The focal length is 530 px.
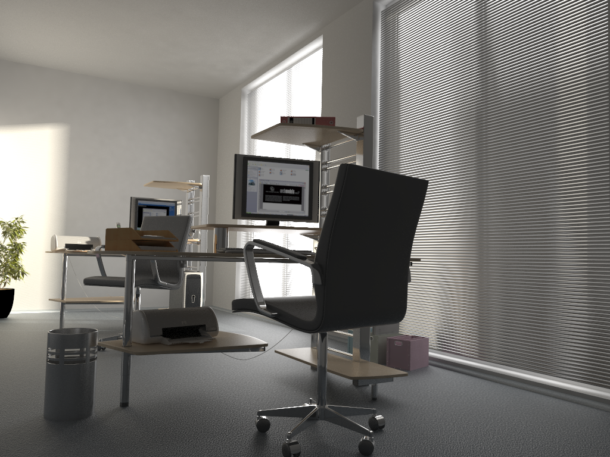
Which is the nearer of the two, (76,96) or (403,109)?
(403,109)

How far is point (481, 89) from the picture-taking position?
11.5 ft

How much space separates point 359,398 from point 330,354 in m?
0.51

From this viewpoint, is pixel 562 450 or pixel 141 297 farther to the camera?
pixel 141 297

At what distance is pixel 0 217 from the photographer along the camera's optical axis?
20.3ft

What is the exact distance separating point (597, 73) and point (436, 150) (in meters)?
1.21

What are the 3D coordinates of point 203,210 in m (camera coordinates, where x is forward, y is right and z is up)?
(5.47, -1.05, 0.18)

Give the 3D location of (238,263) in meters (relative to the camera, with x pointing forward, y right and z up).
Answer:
(6.81, -0.86, -0.46)

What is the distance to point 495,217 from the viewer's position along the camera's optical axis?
3370 mm

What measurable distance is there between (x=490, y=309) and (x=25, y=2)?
476 cm

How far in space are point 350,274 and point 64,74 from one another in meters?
6.02

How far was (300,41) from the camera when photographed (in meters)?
5.53

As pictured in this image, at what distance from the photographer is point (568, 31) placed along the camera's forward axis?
2990mm

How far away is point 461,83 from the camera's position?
12.0 feet

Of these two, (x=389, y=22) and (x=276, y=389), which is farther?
(x=389, y=22)

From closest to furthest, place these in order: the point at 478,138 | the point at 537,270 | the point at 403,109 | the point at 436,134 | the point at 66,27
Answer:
the point at 537,270 → the point at 478,138 → the point at 436,134 → the point at 403,109 → the point at 66,27

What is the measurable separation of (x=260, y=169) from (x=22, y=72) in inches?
189

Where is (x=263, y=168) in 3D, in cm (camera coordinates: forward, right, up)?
(307, -24, 35)

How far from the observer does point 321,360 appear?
7.01ft

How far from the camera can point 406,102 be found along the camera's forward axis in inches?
164

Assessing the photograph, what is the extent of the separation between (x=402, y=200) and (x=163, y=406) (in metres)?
1.49

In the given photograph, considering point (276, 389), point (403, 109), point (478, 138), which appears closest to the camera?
point (276, 389)

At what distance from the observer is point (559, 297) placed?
296 centimetres
